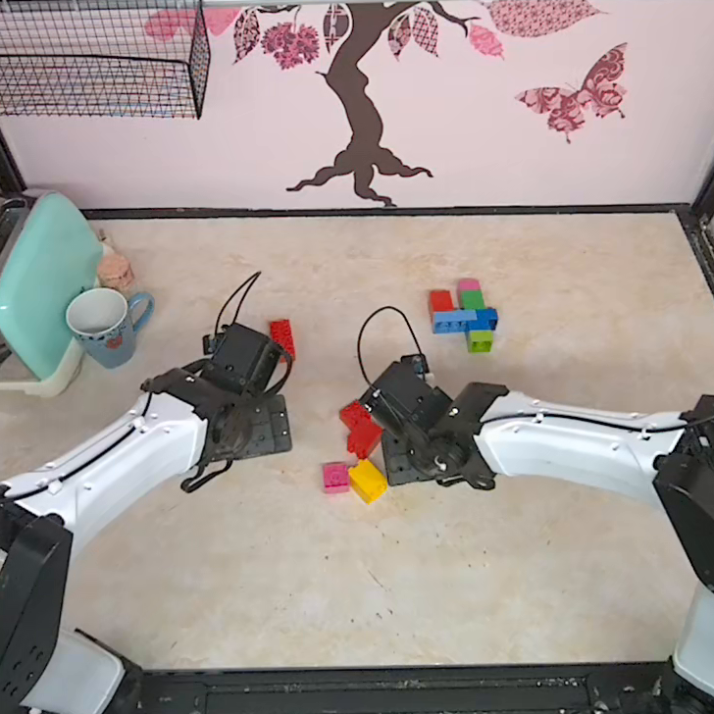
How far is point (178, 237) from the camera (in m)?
1.224
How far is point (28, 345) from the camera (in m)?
0.923
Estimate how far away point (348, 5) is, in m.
0.994
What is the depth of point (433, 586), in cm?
84.6
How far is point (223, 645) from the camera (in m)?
0.804
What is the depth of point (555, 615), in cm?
82.5
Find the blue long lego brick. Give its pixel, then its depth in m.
(465, 320), 1.058 m
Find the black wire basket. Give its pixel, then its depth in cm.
(131, 39), 95.8 cm
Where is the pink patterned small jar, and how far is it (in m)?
(114, 272), 1.010 m
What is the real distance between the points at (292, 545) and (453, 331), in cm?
39.2
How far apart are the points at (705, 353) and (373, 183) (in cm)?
58.8
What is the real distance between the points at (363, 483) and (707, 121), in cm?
83.1
